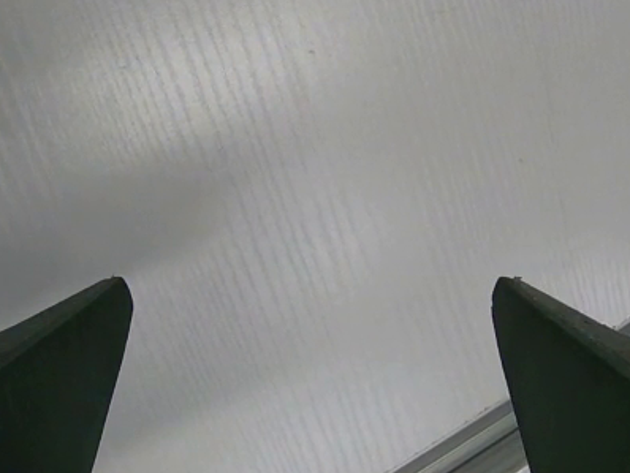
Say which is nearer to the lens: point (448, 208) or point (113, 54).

Point (113, 54).

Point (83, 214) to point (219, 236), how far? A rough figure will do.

45 millimetres.

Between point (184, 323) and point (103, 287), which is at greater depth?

Point (184, 323).

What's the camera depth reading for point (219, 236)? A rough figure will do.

215 millimetres.

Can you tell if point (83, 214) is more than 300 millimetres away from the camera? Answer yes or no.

No.

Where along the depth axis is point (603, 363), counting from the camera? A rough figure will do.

93 millimetres.

